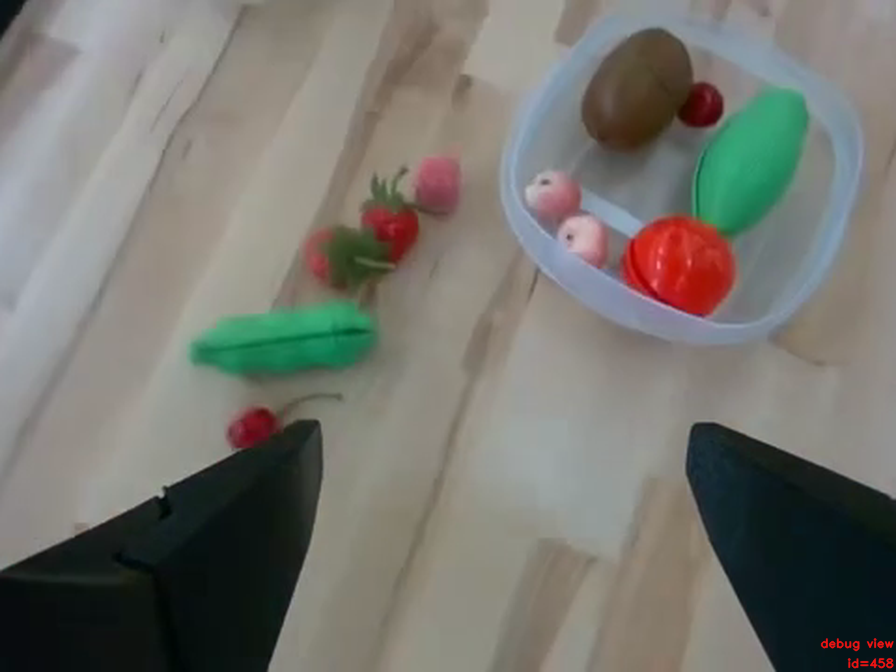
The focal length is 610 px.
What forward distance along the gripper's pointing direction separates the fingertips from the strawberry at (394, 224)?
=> Approx. 0.219 meters
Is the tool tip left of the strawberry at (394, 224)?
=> No
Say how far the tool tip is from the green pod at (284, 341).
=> Approx. 0.211 meters
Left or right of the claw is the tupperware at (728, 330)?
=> Right
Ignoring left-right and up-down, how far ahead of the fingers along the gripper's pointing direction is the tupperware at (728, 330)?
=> Approx. 0.166 meters
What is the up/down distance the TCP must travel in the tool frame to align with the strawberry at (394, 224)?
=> 0.006 meters up
